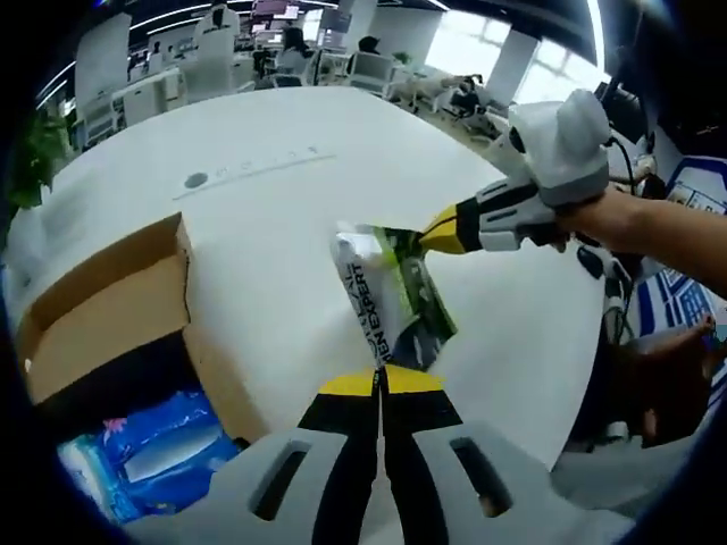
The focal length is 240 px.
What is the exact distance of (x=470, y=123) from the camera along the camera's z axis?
11.480 ft

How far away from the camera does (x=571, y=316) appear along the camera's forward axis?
0.293 m

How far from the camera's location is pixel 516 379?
208 millimetres

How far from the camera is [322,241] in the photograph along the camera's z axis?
0.874ft

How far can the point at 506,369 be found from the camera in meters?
0.215

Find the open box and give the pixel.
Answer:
(108, 307)

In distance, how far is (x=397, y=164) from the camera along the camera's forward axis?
0.428 m

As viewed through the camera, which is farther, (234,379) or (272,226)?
(272,226)

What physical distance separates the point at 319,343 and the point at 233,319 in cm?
8.2

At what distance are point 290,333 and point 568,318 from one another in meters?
0.399

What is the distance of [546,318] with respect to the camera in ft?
0.904

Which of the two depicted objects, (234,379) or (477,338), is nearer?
(234,379)

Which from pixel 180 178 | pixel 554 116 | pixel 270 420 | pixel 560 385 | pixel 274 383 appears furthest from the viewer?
pixel 180 178

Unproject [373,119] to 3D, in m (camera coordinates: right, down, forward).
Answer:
(-0.003, -0.392, 0.579)

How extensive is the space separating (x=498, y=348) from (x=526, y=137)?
0.212 m

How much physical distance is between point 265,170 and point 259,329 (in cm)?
25.4

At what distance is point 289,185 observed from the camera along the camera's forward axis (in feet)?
1.032

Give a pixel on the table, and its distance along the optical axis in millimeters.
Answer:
[273, 216], 271 millimeters

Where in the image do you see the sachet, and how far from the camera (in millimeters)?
[392, 307], 135 millimeters

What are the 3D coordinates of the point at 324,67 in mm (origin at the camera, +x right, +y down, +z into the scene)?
(-922, -3595, 3287)
